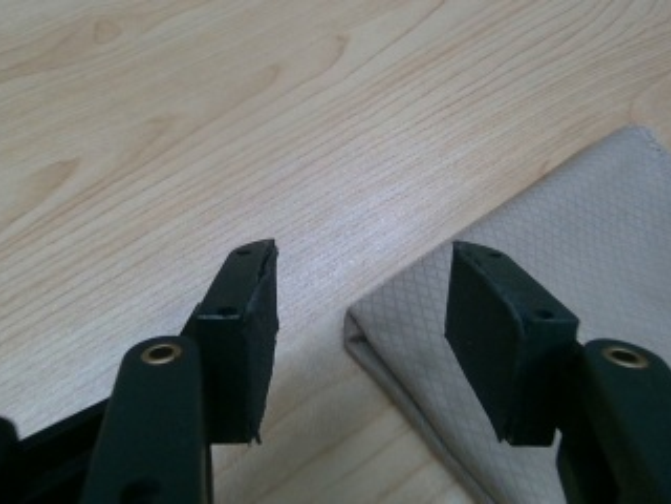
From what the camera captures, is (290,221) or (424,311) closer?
(424,311)

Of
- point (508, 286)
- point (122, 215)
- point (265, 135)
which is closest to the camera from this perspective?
point (508, 286)

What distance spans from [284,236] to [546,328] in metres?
0.09

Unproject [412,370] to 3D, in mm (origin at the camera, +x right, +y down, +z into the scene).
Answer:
(20, 31, 121)

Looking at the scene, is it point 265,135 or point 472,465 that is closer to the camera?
point 472,465

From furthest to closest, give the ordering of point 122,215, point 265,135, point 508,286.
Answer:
point 265,135 → point 122,215 → point 508,286

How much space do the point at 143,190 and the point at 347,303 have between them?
0.08 meters

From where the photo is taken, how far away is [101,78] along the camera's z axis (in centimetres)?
17.1

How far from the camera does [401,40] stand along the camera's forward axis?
0.19m

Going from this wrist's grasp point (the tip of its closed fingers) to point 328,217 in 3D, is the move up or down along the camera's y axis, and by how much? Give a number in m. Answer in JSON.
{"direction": "up", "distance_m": 0.019}

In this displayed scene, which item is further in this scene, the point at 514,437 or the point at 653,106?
the point at 653,106

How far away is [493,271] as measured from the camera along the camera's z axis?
85 millimetres

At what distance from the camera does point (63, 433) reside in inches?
2.42

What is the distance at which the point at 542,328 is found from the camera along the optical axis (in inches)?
2.74

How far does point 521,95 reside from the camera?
0.18 metres

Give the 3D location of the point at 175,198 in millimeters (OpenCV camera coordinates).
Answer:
(-52, -17, 147)

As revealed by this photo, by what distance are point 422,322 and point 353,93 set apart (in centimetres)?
9.7

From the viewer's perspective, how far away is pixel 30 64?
17.2cm

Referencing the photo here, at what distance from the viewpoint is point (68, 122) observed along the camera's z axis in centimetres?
15.9

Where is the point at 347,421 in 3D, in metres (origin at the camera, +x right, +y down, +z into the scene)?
(0.003, 0.044, 0.118)

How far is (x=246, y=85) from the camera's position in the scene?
0.17 meters

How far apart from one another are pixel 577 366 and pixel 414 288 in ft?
0.18

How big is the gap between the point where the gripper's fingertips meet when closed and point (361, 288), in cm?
2.3

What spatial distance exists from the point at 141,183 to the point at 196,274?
40 mm

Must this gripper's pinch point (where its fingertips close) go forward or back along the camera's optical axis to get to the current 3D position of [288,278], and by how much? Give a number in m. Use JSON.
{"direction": "forward", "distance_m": 0.022}

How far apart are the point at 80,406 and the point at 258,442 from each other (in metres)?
0.05

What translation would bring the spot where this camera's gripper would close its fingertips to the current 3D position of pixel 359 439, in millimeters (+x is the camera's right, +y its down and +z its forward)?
(1, 40, 2)
